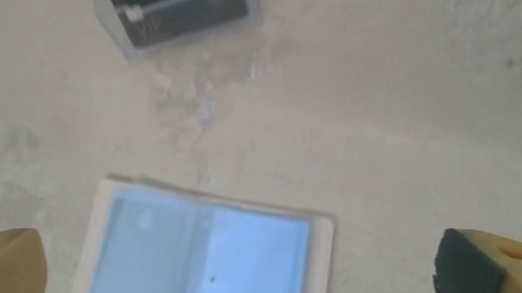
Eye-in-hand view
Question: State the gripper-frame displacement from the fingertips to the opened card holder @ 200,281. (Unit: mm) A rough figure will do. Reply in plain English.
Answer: 25 mm left, 161 mm down and 128 mm forward to reach the opened card holder @ 200,281.

